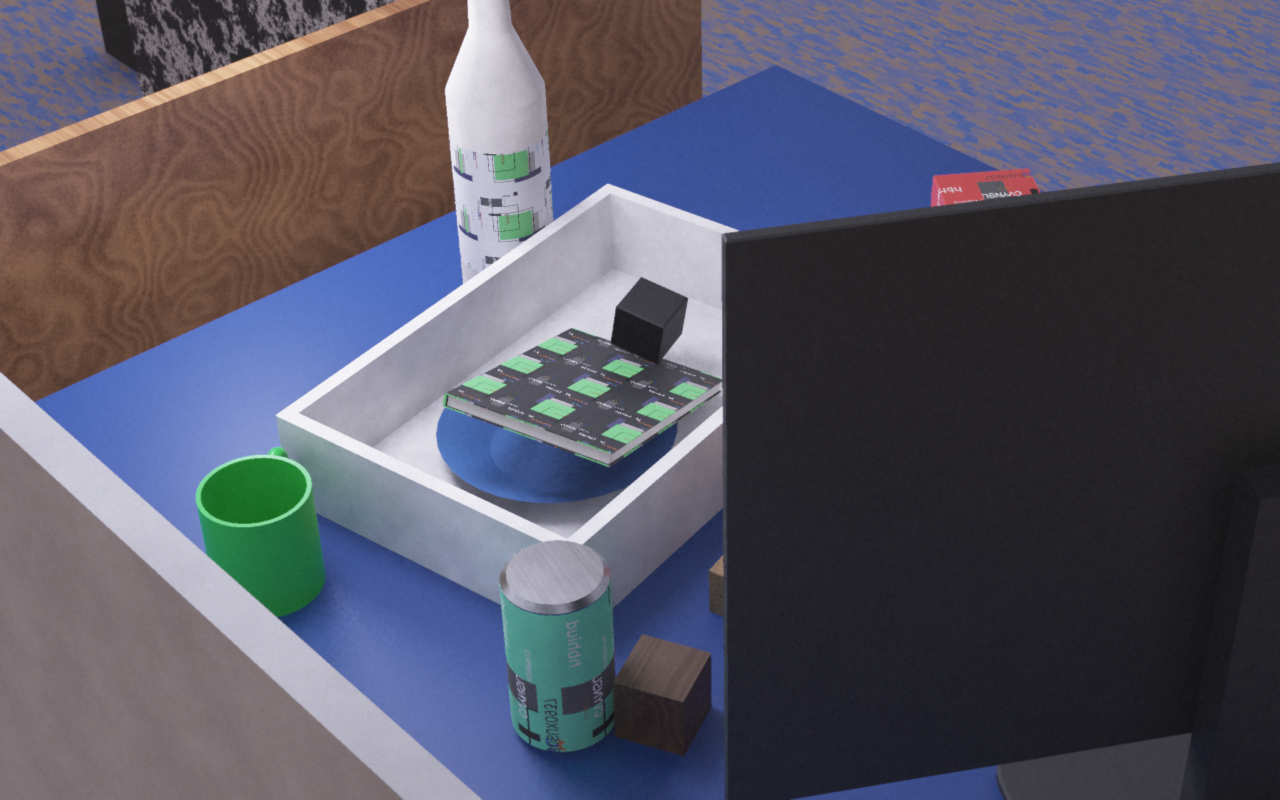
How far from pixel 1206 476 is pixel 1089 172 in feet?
8.377

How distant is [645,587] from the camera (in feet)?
4.624

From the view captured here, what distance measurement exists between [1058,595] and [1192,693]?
0.122 meters

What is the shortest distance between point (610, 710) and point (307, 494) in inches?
9.96

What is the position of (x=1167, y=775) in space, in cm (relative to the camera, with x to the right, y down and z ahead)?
(31.4, 22.3, 124.6)

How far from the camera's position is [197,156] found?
1750 mm

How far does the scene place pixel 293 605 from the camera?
1.396m

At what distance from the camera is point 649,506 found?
138.7cm

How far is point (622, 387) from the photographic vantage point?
4.951 feet

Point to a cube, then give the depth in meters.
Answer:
[649,320], 1.539 meters

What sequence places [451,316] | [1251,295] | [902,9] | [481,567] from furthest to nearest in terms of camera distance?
[902,9]
[451,316]
[481,567]
[1251,295]

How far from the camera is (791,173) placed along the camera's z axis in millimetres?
1847

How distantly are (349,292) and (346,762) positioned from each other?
989 mm

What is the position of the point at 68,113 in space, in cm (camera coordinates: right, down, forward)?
(-103.5, -51.9, 379.2)

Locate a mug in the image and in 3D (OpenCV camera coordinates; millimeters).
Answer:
[270,547], at (-240, 96, 1361)

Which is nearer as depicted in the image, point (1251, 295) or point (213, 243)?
point (1251, 295)

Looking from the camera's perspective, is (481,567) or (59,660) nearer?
(59,660)

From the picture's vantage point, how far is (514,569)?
48.89 inches

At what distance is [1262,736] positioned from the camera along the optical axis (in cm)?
113.2
